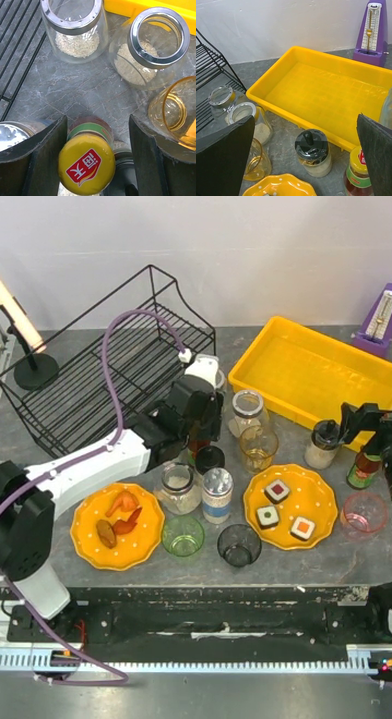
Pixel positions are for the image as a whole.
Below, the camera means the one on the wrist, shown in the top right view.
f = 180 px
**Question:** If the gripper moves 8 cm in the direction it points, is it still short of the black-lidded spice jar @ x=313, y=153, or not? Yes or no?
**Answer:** no

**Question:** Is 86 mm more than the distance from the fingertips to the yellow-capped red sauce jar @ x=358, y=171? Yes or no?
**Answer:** no

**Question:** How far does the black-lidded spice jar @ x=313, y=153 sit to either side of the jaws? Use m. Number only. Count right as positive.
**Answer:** +0.013

